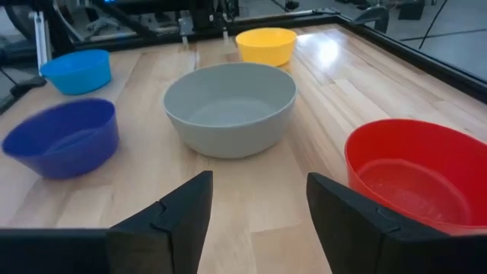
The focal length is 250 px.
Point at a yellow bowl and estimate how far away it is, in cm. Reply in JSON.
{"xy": [272, 50], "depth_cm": 45.0}
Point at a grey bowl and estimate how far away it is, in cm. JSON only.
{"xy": [229, 103], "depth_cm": 37.7}
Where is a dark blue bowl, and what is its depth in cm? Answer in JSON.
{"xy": [81, 128], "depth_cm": 34.7}
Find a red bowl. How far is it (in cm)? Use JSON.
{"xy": [416, 163], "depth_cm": 24.7}
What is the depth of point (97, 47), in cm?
64.6
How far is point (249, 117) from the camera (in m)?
0.347
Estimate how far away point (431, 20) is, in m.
3.374
